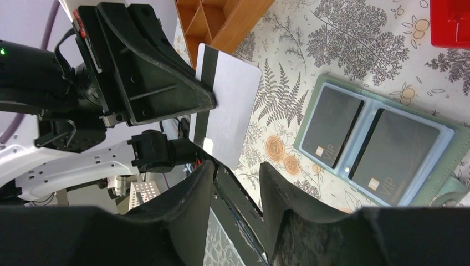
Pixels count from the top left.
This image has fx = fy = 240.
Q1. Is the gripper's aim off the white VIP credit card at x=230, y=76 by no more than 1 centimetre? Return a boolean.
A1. false

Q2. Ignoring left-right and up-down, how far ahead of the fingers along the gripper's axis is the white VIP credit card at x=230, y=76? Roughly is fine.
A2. 2 inches

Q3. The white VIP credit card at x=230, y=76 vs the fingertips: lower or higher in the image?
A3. higher

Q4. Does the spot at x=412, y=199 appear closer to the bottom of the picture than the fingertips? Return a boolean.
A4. true

